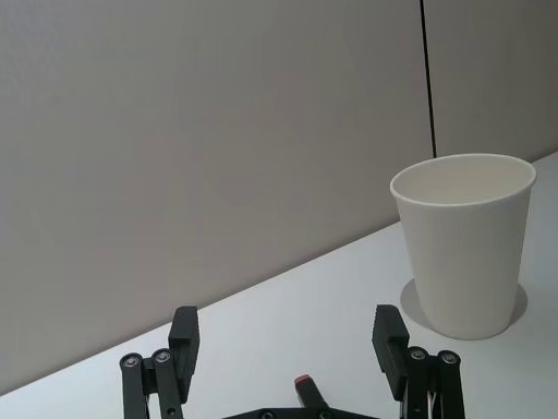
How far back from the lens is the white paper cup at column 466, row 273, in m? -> 0.272m, roughly.
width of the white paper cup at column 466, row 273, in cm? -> Probably around 7.3cm.
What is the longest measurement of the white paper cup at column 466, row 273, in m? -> Probably 0.130m.
